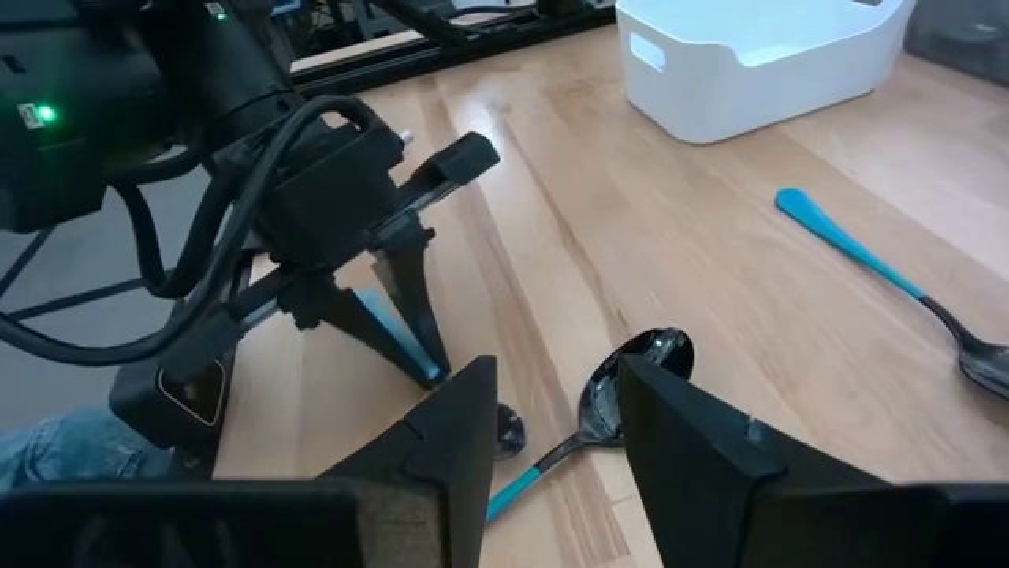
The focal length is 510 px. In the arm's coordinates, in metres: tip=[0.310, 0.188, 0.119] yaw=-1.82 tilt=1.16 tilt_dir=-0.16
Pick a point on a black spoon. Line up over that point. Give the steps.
Black spoon: at (664, 346)
Where the gripper would land: (605, 564)
Error right in the image ≈ 0.040 m
Error up in the image ≈ 0.082 m
Image right, in the arm's axes = (cos(yaw), sin(yaw)) = (cos(-1.82), sin(-1.82)) = (-0.247, -0.969)
Image up, in the arm's axes = (-sin(yaw), cos(yaw)) = (0.969, -0.247)
Move = error right · image right + error up · image up = 0.040 · (-0.247, -0.969) + 0.082 · (0.969, -0.247) = (0.070, -0.059) m
Target = tip + move = (0.310, 0.188) + (0.070, -0.059) = (0.380, 0.129) m
Length of the move = √(0.070² + (-0.059)²) = 0.092 m
Already lined up (within 0.02 m)? 0.092 ≥ 0.02, so no
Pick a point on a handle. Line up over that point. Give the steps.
Handle: at (793, 202)
Where the gripper would land: (605, 564)
Error right in the image ≈ 0.149 m
Error up in the image ≈ 0.207 m
Image right, in the arm's axes = (cos(yaw), sin(yaw)) = (cos(-1.82), sin(-1.82)) = (-0.247, -0.969)
Image up, in the arm's axes = (-sin(yaw), cos(yaw)) = (0.969, -0.247)
Move = error right · image right + error up · image up = 0.149 · (-0.247, -0.969) + 0.207 · (0.969, -0.247) = (0.164, -0.196) m
Target = tip + move = (0.310, 0.188) + (0.164, -0.196) = (0.474, -0.008) m
Length of the move = √(0.164² + (-0.196)²) = 0.256 m
Already lined up (within 0.02 m)? 0.256 ≥ 0.02, so no
